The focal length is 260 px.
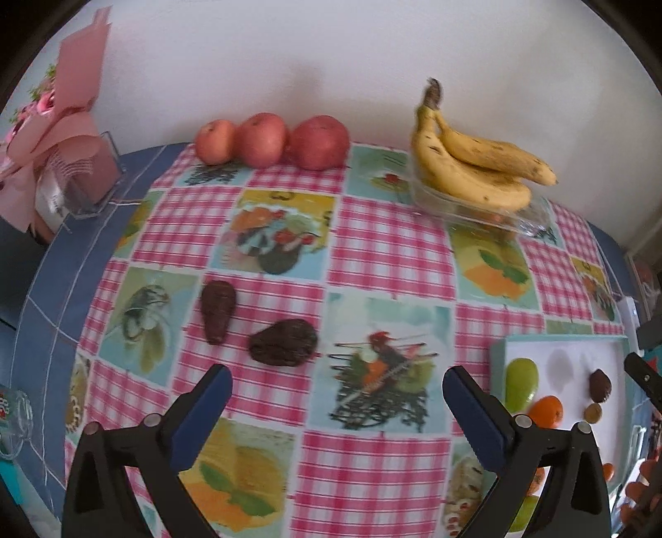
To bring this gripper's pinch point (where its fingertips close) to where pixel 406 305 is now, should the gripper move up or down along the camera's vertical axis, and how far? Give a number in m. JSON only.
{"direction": "up", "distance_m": 0.022}

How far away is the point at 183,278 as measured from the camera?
0.744 feet

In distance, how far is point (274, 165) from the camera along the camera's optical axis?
0.311 meters

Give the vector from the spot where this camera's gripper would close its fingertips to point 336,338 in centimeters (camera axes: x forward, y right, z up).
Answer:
(7.9, 0.1, -0.5)

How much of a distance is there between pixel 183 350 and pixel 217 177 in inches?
9.15

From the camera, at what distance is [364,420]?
0.592ft

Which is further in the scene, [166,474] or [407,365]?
[407,365]

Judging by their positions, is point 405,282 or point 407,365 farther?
point 405,282

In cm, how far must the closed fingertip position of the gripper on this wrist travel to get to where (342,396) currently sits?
7.6

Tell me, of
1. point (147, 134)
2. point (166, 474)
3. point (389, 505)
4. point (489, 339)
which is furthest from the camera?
point (147, 134)

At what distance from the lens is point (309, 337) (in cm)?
18.4

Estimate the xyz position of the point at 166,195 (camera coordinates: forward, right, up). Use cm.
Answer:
(27.8, -23.3, 13.2)

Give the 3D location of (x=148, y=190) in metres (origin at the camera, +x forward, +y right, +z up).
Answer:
(0.289, -0.286, 0.155)

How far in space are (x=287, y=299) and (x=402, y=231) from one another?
0.138 meters

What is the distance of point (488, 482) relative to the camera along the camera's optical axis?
13.8 centimetres

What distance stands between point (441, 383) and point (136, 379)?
0.283 meters

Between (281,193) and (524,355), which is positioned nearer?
(524,355)

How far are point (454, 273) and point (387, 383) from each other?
0.416 ft

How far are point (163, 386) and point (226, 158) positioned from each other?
300 mm

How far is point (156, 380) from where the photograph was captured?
0.595 ft

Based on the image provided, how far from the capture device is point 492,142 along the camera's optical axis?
0.691 ft

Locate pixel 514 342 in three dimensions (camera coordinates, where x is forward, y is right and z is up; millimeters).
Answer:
(190, 166, -48)

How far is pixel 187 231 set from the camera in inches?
9.87

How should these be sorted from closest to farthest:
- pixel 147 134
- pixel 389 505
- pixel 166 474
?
pixel 166 474 < pixel 389 505 < pixel 147 134

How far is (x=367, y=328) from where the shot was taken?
21.3 cm

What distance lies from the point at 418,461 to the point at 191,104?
562 millimetres

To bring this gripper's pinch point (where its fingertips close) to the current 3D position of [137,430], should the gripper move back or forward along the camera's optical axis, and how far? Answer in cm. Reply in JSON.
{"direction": "back", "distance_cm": 7.7}
